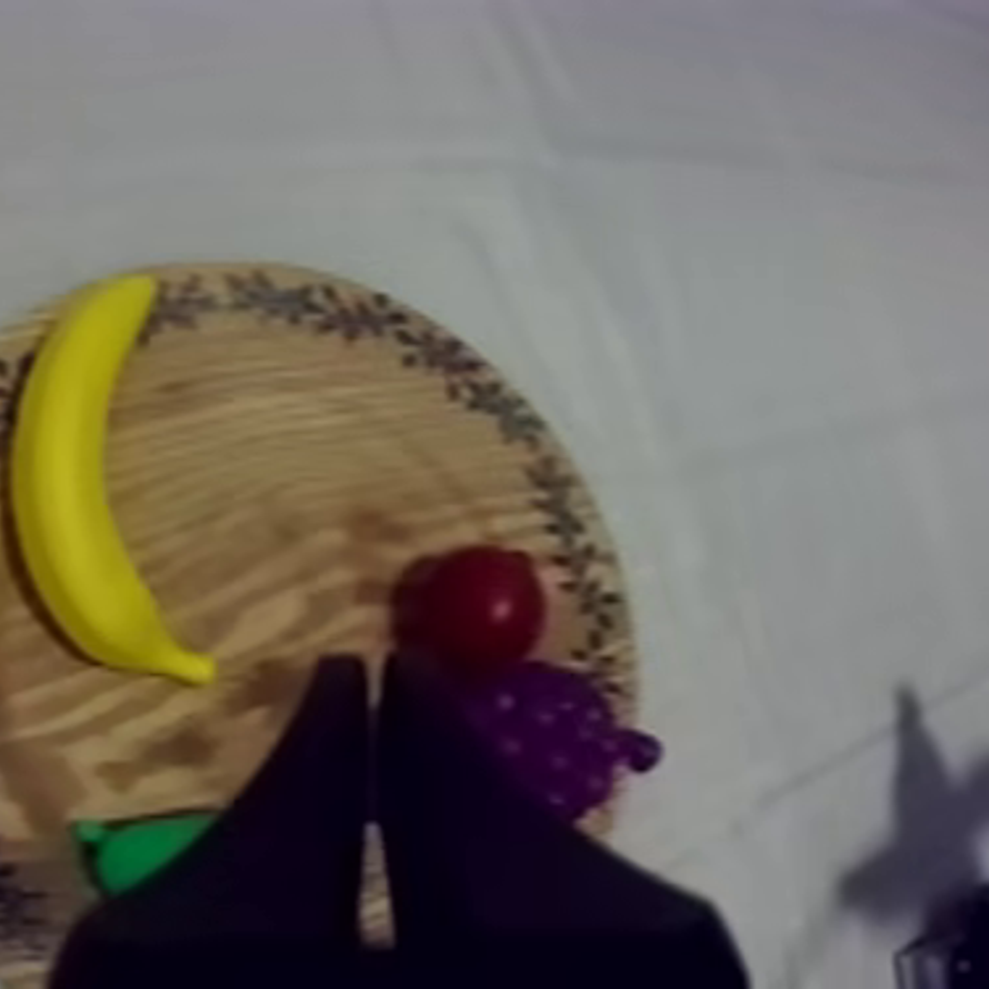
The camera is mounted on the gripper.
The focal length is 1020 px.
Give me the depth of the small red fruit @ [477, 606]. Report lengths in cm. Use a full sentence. The distance between the lens and the small red fruit @ [477, 606] is 38.6cm.
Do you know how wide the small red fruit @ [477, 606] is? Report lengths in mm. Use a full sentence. A gripper closing on the small red fruit @ [477, 606] needs an opening of about 46mm.
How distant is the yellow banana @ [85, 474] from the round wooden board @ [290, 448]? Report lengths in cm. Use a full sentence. The distance from the round wooden board @ [290, 448] to the yellow banana @ [85, 474] is 10.3cm.
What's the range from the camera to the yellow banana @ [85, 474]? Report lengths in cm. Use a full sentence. The camera is separated from the yellow banana @ [85, 474] by 34.5cm.
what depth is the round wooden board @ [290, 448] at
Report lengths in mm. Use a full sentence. The z-distance from the camera to the round wooden board @ [290, 448] is 422mm.
